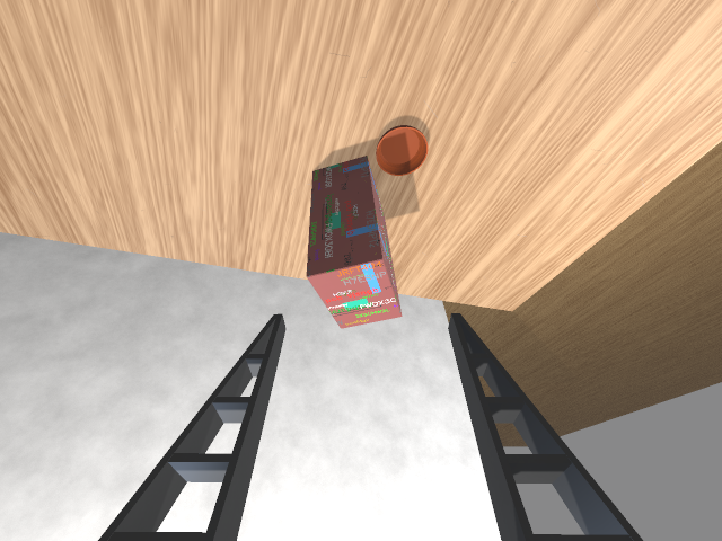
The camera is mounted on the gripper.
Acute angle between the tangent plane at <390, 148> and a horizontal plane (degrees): 0
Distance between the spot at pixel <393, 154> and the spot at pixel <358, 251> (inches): 6
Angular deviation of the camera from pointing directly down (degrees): 50
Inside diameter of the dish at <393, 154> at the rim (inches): 2
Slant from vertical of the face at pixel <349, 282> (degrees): 90
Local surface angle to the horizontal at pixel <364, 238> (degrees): 90
